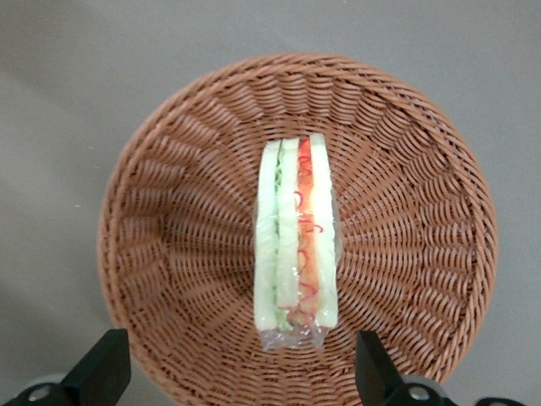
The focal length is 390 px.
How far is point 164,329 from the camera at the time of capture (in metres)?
0.314

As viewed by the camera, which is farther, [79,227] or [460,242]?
[79,227]

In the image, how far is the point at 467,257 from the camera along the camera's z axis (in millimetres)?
279

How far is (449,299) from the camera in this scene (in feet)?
0.963

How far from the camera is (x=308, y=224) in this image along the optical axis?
24.1 centimetres

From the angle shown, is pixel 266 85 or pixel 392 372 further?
pixel 266 85

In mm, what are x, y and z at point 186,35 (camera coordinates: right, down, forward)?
(-70, -139, 323)

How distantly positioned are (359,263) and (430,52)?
182 millimetres

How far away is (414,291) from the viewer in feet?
1.055

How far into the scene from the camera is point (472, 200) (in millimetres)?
267

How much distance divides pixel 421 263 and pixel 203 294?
0.185m

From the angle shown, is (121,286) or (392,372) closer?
(392,372)

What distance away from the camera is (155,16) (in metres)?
0.323

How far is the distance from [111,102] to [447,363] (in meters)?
0.339

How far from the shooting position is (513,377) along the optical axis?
0.339 metres

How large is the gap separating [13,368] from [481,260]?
415 mm

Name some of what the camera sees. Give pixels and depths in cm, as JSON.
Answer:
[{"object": "basket", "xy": [183, 218], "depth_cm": 32.6}, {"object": "sandwich", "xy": [295, 243], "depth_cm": 23.3}]

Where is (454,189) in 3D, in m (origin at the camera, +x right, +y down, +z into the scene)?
(0.134, -0.010, 0.278)
